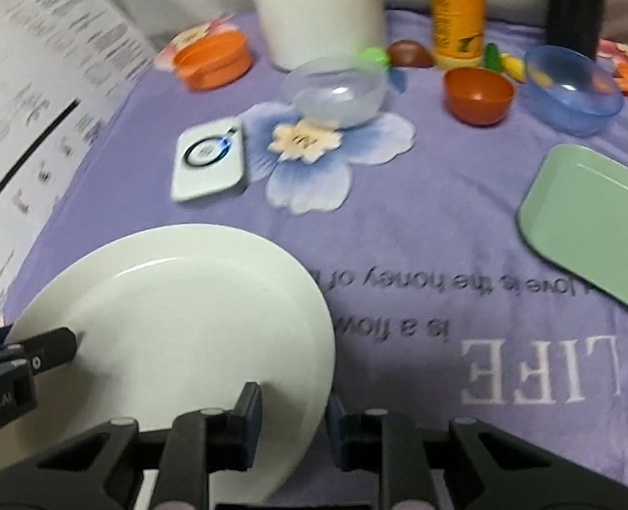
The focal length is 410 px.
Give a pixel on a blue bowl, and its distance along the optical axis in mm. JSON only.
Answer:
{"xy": [572, 86], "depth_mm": 332}

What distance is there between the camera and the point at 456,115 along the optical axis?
34.0 cm

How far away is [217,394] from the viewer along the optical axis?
0.538 feet

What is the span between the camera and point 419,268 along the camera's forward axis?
253mm

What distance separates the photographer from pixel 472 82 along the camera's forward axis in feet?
1.098

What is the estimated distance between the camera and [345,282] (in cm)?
25.6

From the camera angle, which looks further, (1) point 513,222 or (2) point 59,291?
(1) point 513,222

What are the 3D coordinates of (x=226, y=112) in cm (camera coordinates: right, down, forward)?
(-9.0, -15.1, 40.3)

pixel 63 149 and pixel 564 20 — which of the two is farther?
pixel 63 149

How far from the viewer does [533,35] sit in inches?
16.67

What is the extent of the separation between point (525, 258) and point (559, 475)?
0.216 metres

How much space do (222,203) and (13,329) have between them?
0.187 m

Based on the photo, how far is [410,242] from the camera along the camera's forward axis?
10.53 inches

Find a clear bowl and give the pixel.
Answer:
[337,92]

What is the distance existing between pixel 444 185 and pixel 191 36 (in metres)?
0.460

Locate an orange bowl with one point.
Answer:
(477, 94)

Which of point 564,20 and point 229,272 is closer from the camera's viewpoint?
point 229,272

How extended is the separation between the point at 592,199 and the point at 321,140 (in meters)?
0.233

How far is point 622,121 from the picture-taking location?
31.7cm

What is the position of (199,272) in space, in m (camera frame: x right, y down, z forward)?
(-0.059, 0.009, 0.204)

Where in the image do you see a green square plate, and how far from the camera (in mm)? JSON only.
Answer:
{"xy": [605, 229], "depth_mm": 245}
